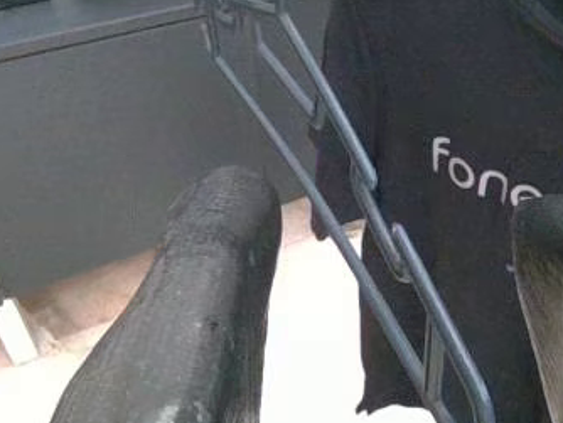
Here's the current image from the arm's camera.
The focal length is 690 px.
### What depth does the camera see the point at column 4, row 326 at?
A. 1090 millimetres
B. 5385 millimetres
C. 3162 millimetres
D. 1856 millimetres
A.

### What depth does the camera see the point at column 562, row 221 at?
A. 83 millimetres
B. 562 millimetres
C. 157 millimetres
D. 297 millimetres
A.

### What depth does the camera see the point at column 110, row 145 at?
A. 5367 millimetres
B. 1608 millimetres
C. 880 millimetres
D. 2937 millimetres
C.

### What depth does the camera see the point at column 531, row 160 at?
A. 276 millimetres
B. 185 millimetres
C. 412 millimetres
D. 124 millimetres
C.

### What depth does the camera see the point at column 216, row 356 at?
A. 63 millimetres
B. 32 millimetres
A.

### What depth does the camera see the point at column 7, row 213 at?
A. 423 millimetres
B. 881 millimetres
B.

